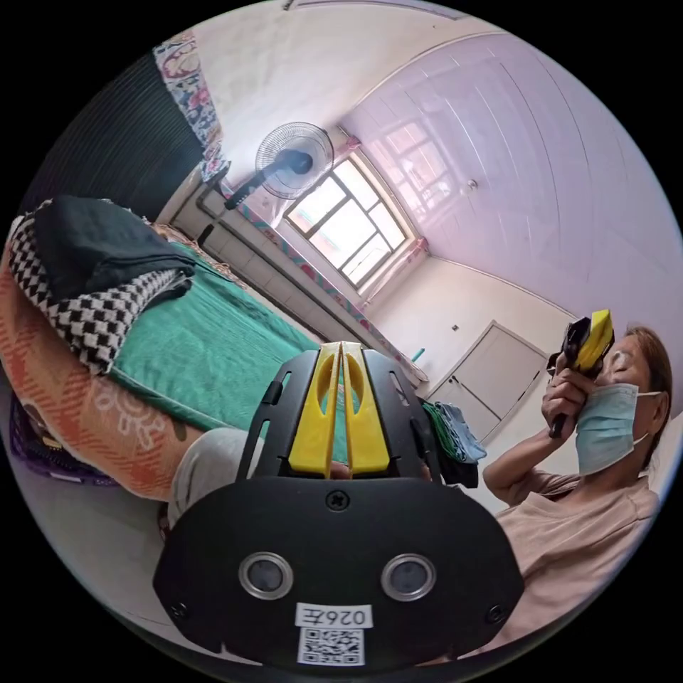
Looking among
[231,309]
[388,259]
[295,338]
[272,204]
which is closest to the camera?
[231,309]

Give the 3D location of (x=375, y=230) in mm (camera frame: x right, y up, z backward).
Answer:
(740, 2721, -4149)

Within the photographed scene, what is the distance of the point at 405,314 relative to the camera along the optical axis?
15.756 feet

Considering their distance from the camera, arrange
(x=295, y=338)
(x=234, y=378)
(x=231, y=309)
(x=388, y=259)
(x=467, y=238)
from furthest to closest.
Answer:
(x=388, y=259) → (x=467, y=238) → (x=295, y=338) → (x=231, y=309) → (x=234, y=378)

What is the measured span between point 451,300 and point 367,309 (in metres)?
2.141

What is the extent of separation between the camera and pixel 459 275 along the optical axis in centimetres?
432.1

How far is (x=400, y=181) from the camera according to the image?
3.338 meters

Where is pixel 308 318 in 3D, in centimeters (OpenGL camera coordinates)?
(-40.2, 33.7, -226.4)

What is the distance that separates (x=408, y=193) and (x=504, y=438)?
5165 mm

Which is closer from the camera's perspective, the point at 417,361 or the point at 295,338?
the point at 295,338

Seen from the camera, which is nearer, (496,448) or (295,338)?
(295,338)

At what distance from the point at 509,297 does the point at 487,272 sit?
2.753ft

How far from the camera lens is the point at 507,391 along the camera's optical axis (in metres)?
2.732

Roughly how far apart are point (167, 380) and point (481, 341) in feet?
14.315

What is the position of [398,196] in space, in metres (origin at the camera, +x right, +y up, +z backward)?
(1.285, 3.541, -3.819)

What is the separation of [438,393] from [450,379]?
0.359 m

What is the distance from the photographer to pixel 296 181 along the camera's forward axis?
1.161 metres

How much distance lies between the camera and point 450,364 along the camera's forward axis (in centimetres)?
361.4

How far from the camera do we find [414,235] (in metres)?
4.490

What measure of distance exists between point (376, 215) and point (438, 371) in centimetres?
366.6

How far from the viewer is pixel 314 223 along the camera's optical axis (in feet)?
11.447

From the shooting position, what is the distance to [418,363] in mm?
4048

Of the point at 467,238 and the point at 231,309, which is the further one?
the point at 467,238
